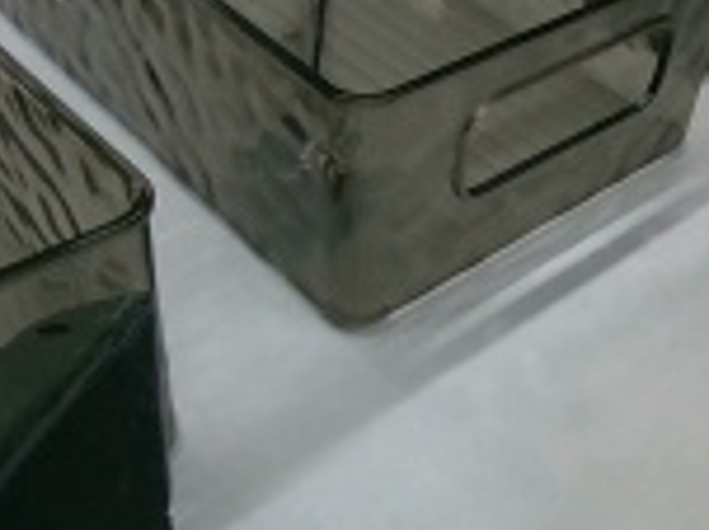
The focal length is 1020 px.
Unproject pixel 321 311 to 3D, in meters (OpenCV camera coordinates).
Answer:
(-0.008, 0.013, 0.283)

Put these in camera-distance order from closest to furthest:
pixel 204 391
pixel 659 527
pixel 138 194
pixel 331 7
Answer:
1. pixel 138 194
2. pixel 659 527
3. pixel 204 391
4. pixel 331 7

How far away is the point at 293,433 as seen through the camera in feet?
0.831

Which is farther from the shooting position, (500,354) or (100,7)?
(100,7)

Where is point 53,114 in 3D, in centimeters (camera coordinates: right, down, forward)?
(-6.2, -3.1, 22.3)

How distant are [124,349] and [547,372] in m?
0.192

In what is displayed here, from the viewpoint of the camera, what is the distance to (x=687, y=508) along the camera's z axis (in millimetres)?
237

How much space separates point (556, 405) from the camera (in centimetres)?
26.0

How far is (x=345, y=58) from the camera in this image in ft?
1.217

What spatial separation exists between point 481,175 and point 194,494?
13.8cm

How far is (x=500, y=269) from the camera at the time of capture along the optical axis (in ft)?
0.969

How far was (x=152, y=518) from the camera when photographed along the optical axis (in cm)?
9.5

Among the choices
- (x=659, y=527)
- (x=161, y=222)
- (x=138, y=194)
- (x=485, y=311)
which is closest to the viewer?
(x=138, y=194)

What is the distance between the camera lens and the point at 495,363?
270 mm

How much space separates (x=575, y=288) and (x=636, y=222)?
38 mm

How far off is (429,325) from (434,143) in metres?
0.057

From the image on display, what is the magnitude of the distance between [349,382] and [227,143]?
74mm

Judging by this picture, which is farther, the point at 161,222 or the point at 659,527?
the point at 161,222

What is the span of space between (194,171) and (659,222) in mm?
143

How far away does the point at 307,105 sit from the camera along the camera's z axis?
238mm

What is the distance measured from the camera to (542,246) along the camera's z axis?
30.2 centimetres

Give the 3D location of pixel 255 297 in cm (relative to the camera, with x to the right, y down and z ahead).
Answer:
(-2.6, 0.9, 28.7)

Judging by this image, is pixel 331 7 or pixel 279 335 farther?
pixel 331 7
